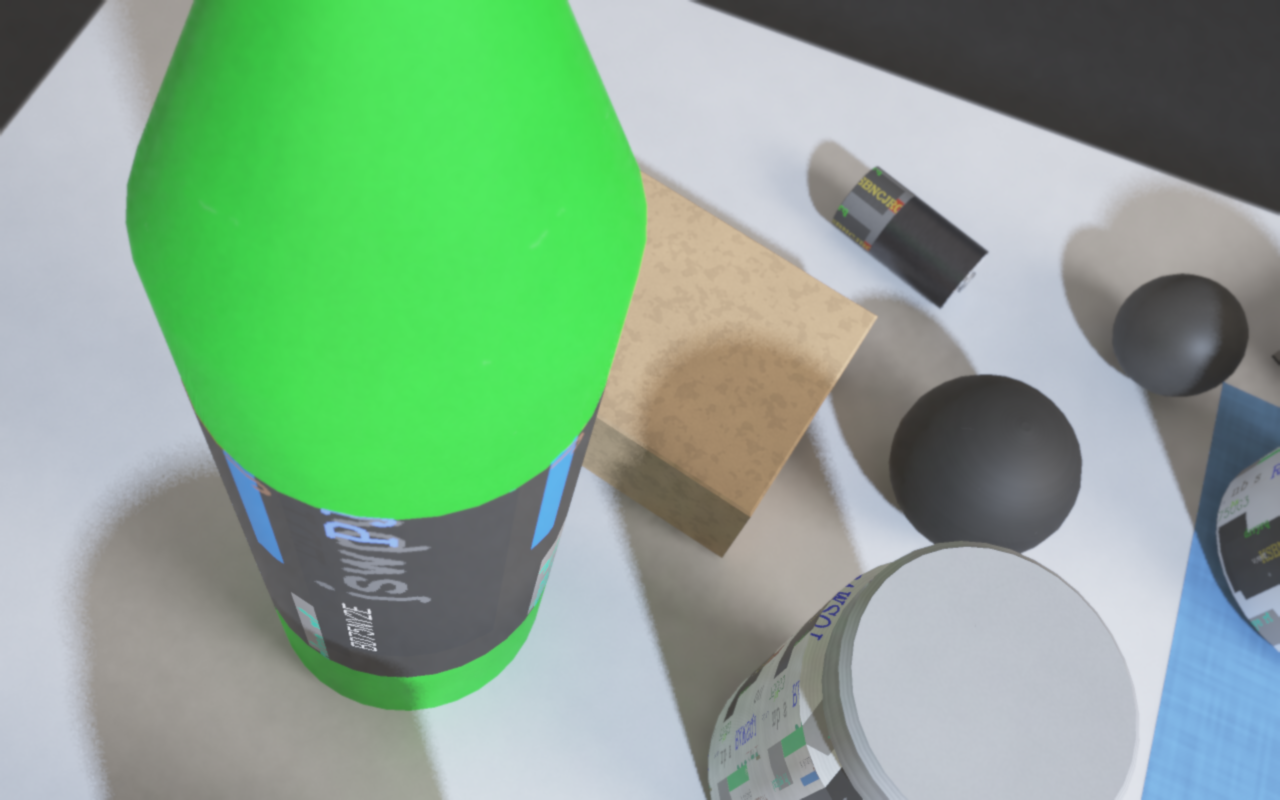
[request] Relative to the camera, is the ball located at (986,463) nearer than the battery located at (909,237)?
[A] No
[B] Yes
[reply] [B] Yes
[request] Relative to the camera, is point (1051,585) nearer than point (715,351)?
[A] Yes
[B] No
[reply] [A] Yes
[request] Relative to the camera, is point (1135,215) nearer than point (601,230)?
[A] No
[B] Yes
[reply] [A] No
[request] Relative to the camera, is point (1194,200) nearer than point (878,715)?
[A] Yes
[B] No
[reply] [B] No
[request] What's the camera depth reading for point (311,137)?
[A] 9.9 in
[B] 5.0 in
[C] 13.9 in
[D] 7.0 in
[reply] [B] 5.0 in
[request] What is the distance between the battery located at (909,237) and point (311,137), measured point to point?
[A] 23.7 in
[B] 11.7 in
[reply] [B] 11.7 in
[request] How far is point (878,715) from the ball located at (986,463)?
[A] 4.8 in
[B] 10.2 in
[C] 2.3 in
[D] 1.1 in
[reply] [A] 4.8 in
